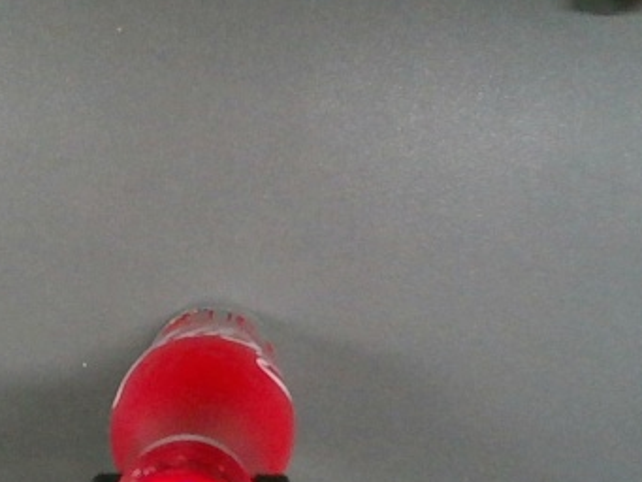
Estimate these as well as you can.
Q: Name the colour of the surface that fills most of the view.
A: Grey.
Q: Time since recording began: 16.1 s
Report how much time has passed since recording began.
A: 16.1 seconds have passed since recording began.
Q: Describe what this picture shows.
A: A bottle with a red label and red top stands on a plain grey surface, seen from above near the bottom edge of the view, with a dark object just visible in the top right corner.
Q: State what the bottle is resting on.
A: A plain, flat surface.
Q: I want to know how far the spot at (418,326) is from the camera. Measure in cm.
A: That's 31.8 cm.
Q: Distance to the spot at (497,386) exceeds distance to the bottle located at (204,398) by how much in cm?
A: About 15.4 cm.
Q: Estimate the distance between the camera and the spot at (228,433). Measure in cm.
A: About 15.9 cm.
